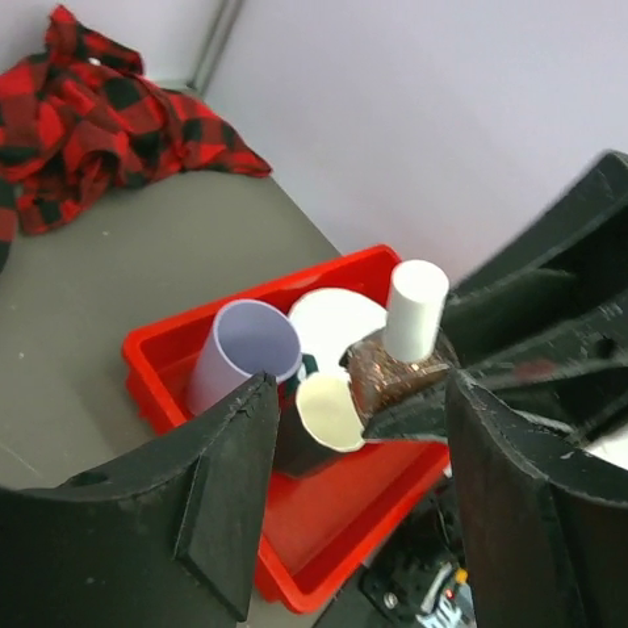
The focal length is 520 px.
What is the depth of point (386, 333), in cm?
15.8
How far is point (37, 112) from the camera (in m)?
0.550
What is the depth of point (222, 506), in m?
0.093
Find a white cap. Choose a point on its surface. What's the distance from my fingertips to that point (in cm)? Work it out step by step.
Where the fingertips would meet: at (359, 382), depth ≈ 14.9 cm
White cap: at (418, 281), depth ≈ 14.3 cm
Ahead = object depth - fingertip depth = 14.3 - 14.9 = -0.6 cm
Right of the fingertips ≈ 1.6 cm
Down from the fingertips ≈ -2.9 cm
Straight-line distance = √(ahead² + right² + down²) = √((-0.6)² + 1.6² + (-2.9)²) = 3.4 cm
